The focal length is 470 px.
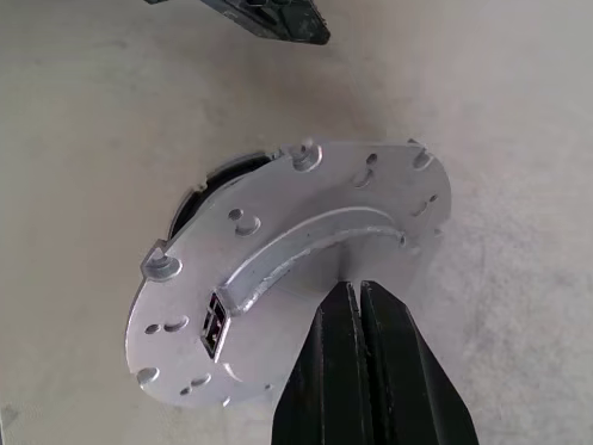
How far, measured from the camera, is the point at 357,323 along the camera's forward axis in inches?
3.16

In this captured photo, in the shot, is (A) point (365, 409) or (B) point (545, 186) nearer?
(A) point (365, 409)

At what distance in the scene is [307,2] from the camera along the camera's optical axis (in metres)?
0.211

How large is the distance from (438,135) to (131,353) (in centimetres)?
20.8

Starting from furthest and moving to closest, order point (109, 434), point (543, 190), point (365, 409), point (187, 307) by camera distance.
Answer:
1. point (543, 190)
2. point (109, 434)
3. point (187, 307)
4. point (365, 409)

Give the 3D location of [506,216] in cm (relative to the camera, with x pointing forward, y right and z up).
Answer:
(23.1, 10.4, 0.3)

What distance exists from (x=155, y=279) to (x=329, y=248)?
3.6 centimetres

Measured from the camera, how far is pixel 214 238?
9.0 centimetres

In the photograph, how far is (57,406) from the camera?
0.588ft

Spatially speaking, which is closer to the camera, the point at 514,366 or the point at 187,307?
the point at 187,307

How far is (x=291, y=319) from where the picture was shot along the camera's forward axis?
0.107 meters

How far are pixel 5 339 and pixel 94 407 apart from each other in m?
0.048

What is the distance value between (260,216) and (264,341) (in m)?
0.032

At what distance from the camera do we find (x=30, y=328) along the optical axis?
7.59 inches

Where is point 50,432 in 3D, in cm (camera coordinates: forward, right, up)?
(17.5, -9.2, -7.9)

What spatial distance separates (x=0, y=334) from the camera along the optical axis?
191 mm

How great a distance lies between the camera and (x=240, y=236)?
93 mm

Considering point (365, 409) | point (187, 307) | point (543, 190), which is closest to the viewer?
point (365, 409)

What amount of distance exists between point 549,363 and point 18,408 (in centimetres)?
21.5

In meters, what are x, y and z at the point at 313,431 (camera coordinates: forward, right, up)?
(0.062, 0.002, -0.028)

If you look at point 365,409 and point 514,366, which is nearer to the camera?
point 365,409

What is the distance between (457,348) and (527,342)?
3.2cm

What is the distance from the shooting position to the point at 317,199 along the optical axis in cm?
9.8
